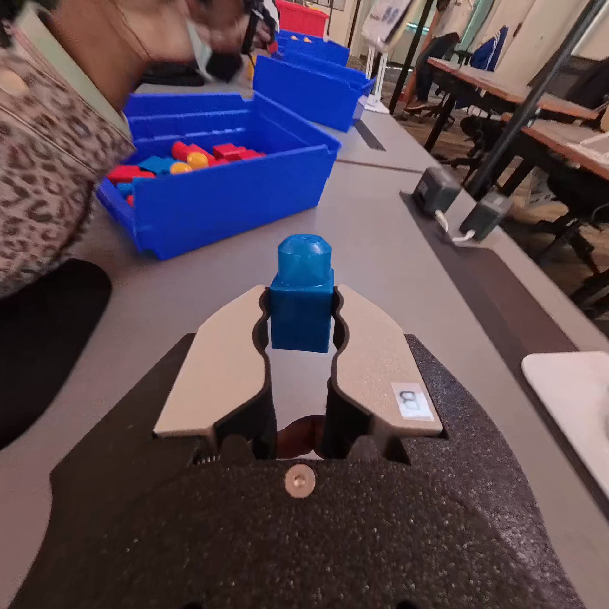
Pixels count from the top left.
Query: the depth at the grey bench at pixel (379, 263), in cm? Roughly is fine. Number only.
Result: 37
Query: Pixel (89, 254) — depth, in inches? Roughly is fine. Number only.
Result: 11
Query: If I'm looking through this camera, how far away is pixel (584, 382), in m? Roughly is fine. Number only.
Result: 0.29
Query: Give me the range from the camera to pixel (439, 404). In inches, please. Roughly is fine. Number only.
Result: 3
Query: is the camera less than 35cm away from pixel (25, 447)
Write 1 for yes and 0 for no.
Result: 1
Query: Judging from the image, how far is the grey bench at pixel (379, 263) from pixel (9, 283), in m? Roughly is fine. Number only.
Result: 0.39
